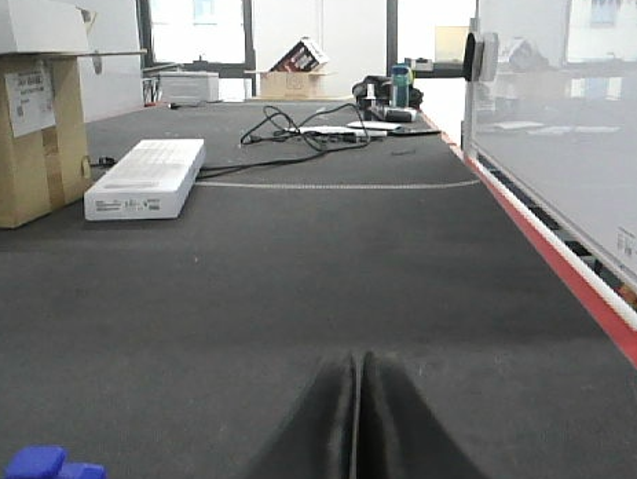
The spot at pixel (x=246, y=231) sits 102.9 cm from the camera.
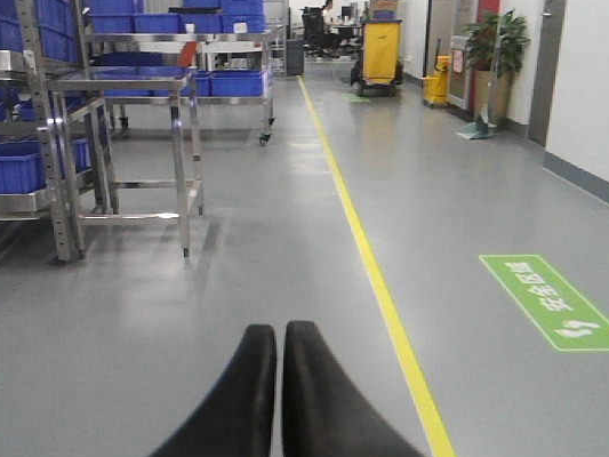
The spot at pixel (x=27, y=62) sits 211.1 cm from the camera.
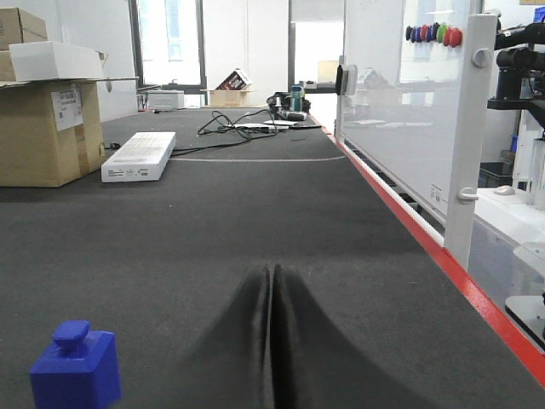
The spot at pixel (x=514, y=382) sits 38.1 cm from the camera.
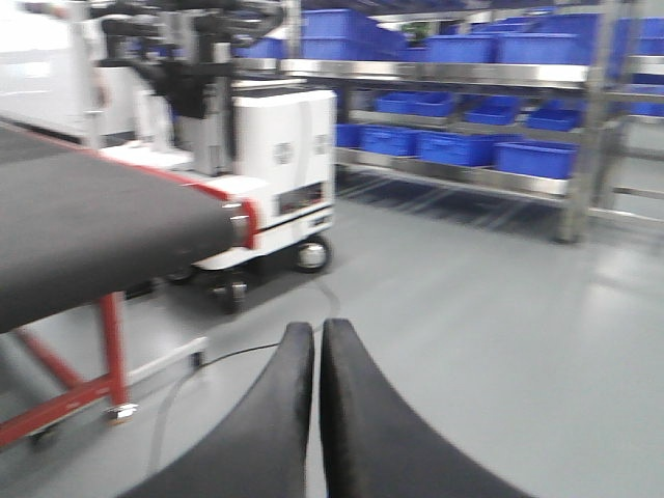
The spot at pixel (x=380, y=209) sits 348.7 cm from the camera.
